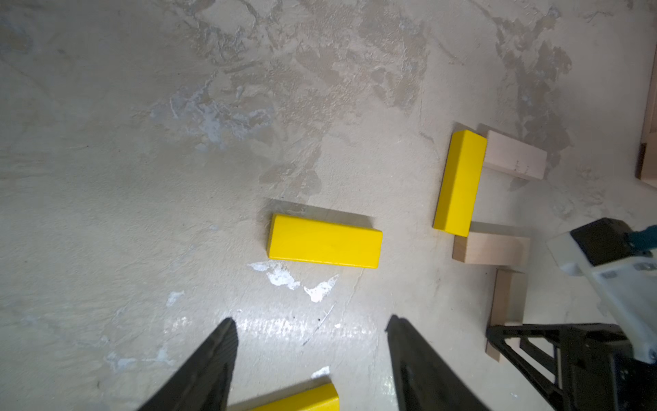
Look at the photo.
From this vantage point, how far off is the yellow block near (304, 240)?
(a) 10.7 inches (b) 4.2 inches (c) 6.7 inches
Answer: (c)
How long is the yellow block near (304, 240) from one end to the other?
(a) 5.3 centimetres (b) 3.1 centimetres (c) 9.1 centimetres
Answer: (c)
